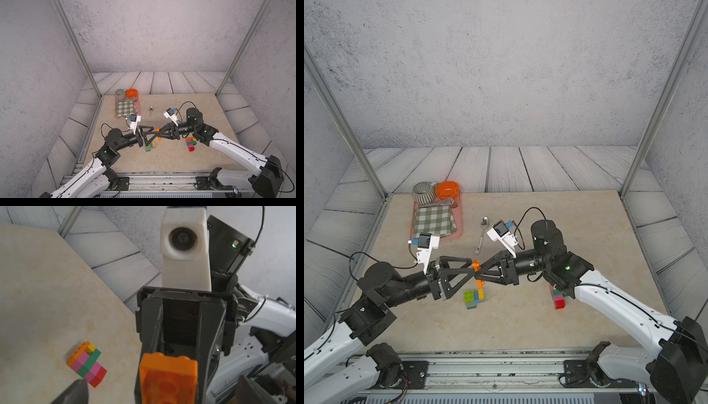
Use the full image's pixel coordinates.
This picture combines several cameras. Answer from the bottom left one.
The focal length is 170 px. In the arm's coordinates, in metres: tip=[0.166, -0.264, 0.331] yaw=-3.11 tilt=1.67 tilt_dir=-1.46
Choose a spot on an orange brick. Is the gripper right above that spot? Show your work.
Orange brick: at (168, 389)
Spot straight below the gripper: (158, 384)
Gap right in the image ≈ 0.004 m
Gap up in the image ≈ -0.003 m
Image right, in the arm's axes = (cos(yaw), sin(yaw)) = (cos(-3.11), sin(-3.11)) = (-1.000, -0.032)
Image up, in the arm's axes = (-sin(yaw), cos(yaw)) = (0.032, -1.000)
Move = gap right × image right + gap up × image up = 0.004 × (-1.000, -0.032) + (-0.003) × (0.032, -1.000) = (-0.004, 0.003) m
New position = tip + move = (0.166, -0.264) + (-0.004, 0.003) = (0.162, -0.261) m
Length of the move = √((-0.004)² + 0.003²) = 0.005 m
Lined up (within 0.02 m)? 0.005 < 0.02, so yes
